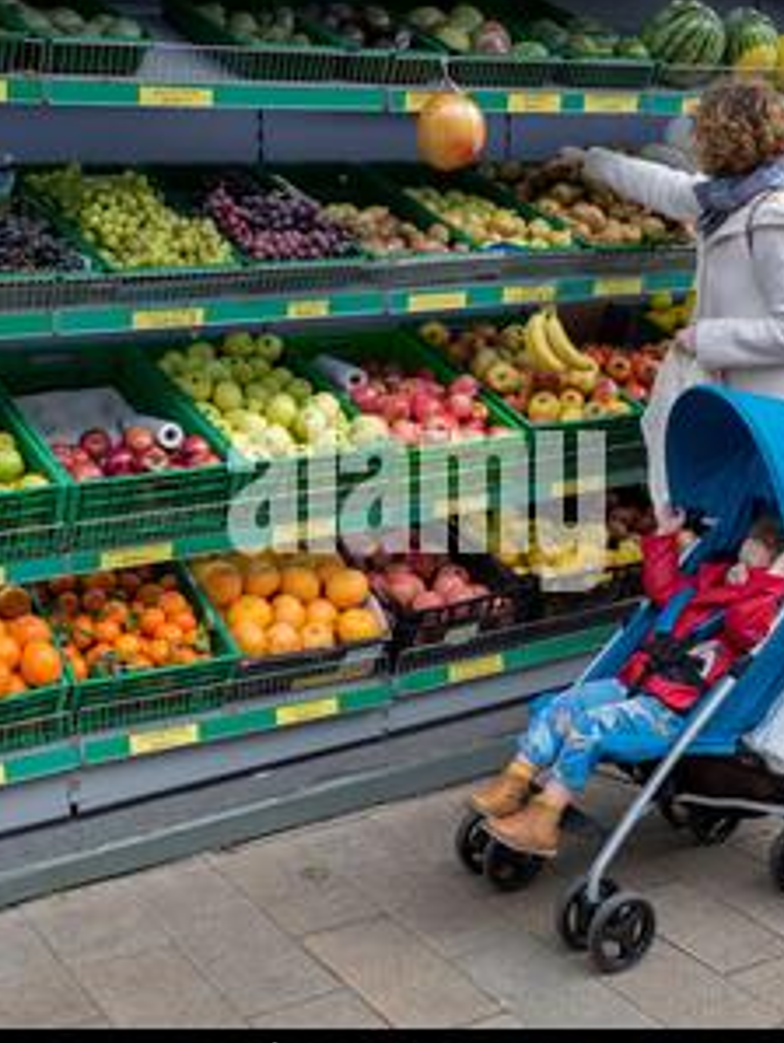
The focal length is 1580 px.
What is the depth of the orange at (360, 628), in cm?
475.2
